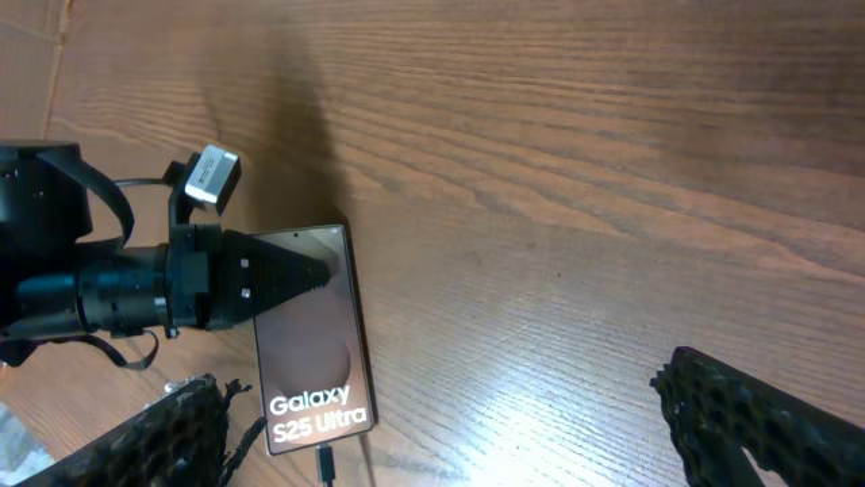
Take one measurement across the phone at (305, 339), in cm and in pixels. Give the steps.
Actual span ≈ 7.8 cm
Endpoints: (257, 345), (361, 333)
Apparent span = √((361 - 257)² + (345 - 333)²) = 105 px
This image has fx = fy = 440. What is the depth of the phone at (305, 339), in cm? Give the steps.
Depth = focal length × actual span / apparent span = 440 × 7.8 / 105 = 32.7 cm
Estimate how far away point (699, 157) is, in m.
0.242
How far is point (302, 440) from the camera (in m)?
0.323
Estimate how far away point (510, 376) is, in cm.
28.6
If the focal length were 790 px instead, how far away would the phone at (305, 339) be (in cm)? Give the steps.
Depth = focal length × actual span / apparent span = 790 × 7.8 / 105 = 58.7 cm
